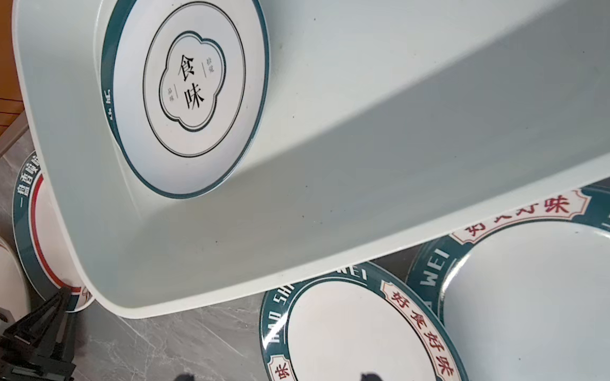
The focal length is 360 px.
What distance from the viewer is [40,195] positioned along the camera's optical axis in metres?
0.462

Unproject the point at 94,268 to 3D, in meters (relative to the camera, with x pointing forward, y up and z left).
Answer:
(0.314, -0.067, 0.193)

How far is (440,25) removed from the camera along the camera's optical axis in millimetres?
255

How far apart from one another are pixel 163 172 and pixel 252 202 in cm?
8.8

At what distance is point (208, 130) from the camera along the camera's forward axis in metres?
0.315

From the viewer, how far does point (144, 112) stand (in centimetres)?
34.2

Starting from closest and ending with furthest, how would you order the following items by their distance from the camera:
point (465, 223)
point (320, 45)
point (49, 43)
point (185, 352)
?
point (465, 223) → point (320, 45) → point (49, 43) → point (185, 352)

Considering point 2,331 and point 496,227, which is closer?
point 496,227

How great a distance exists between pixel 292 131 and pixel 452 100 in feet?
0.409

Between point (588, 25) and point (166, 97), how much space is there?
1.047 ft

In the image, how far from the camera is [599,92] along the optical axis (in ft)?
0.746

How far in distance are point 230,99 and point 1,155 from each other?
473 mm

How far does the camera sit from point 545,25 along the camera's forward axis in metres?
0.233

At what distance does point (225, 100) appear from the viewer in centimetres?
30.5

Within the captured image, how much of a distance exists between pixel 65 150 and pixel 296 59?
0.240 meters

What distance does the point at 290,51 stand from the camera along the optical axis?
0.989ft

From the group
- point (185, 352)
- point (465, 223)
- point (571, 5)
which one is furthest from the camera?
point (185, 352)

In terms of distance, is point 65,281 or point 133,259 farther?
point 65,281

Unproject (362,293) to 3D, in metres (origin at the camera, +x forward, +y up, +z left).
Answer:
(0.279, -0.073, -0.043)

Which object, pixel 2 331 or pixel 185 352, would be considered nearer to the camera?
pixel 185 352

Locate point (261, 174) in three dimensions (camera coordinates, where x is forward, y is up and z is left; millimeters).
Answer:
(325, 14, 41)

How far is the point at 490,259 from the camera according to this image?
0.850ft

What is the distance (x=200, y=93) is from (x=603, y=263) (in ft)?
1.031
